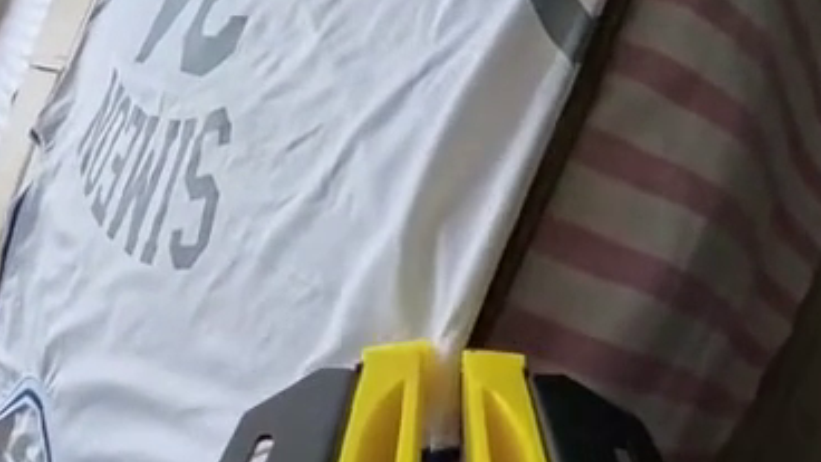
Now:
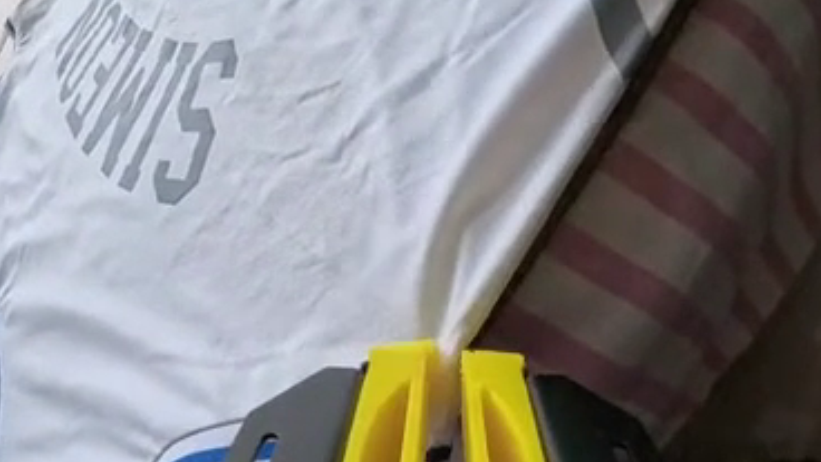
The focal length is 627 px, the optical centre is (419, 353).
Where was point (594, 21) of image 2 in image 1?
[534, 14]
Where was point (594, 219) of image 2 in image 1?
[580, 211]
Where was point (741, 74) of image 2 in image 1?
[700, 43]
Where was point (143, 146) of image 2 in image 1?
[159, 220]
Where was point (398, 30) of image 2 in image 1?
[369, 68]
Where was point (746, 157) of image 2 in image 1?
[723, 123]
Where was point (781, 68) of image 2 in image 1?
[742, 31]
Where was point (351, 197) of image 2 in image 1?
[341, 228]
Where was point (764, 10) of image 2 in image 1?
out of view
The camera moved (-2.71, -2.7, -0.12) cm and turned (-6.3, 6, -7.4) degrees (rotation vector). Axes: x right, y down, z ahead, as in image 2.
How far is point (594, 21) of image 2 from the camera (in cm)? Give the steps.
Same point in image 1: (534, 14)
Lens distortion: too large to triangulate
Depth by eye ≈ 23.5 cm
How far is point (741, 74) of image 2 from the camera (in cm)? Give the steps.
Same point in image 1: (700, 43)
Lens distortion: too large to triangulate
Depth by eye ≈ 26.1 cm
